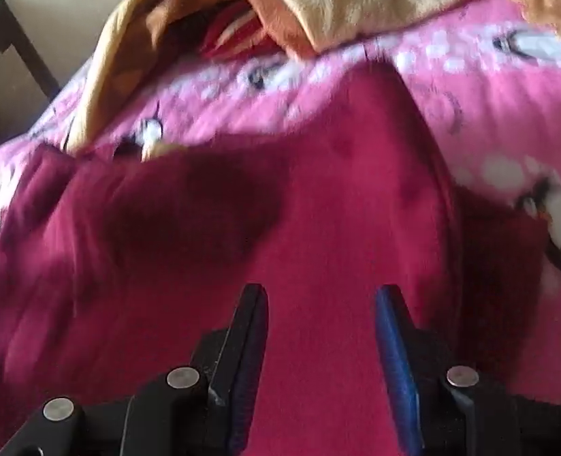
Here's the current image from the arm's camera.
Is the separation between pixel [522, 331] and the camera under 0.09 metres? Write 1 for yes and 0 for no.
0
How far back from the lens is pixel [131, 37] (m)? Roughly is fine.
0.32 metres.
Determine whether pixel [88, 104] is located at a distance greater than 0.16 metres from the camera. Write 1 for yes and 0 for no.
1
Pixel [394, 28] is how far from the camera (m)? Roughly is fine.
0.28 metres.
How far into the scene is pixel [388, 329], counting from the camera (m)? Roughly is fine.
0.10 metres.
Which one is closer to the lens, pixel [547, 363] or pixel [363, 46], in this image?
Pixel [547, 363].
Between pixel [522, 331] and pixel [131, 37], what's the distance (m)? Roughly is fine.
0.35 metres.
